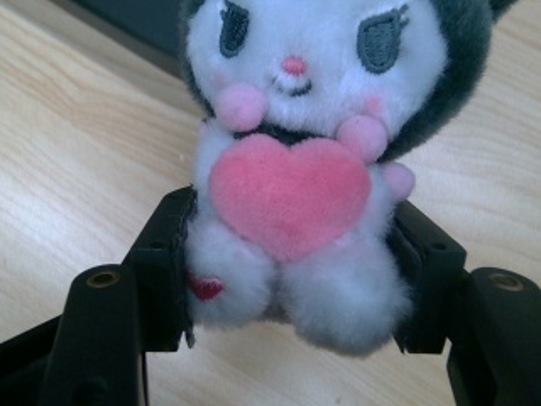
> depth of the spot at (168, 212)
Approximately 0.088 m.
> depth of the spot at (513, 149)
Approximately 0.198 m.
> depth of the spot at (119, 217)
Approximately 0.182 m.
